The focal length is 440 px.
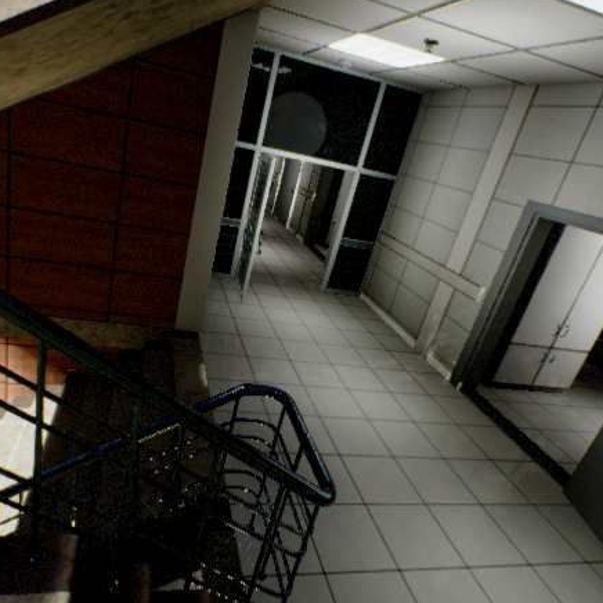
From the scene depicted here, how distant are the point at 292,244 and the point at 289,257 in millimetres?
1327

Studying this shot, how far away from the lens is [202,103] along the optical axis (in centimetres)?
412

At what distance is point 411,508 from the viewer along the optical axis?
131 inches

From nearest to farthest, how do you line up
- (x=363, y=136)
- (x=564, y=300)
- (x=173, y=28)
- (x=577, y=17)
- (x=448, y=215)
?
(x=577, y=17)
(x=173, y=28)
(x=564, y=300)
(x=448, y=215)
(x=363, y=136)

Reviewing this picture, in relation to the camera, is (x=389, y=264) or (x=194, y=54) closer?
(x=194, y=54)

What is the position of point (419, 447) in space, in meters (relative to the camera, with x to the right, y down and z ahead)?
(1.03, 1.30, 4.08)

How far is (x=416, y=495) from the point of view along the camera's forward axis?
136 inches

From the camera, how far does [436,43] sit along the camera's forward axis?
4.06 metres

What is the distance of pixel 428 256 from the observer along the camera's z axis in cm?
624

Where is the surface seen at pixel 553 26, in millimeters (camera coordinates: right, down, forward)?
(1637, -1810, 3150)

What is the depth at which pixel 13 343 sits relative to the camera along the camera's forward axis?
4442 millimetres

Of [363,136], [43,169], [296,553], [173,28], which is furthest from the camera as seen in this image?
[363,136]

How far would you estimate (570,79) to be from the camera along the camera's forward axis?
4426mm

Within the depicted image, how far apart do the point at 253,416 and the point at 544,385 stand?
398 centimetres

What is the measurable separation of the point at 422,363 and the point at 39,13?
532 cm

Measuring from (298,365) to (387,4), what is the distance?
3.33 m

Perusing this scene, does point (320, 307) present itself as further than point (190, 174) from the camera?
Yes

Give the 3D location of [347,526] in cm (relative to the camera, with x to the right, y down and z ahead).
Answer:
(29, 149, 298)

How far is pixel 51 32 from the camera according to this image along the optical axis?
1.82 meters

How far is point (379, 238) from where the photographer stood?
291 inches

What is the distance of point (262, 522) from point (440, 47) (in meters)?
4.25

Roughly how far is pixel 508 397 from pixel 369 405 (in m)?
2.05
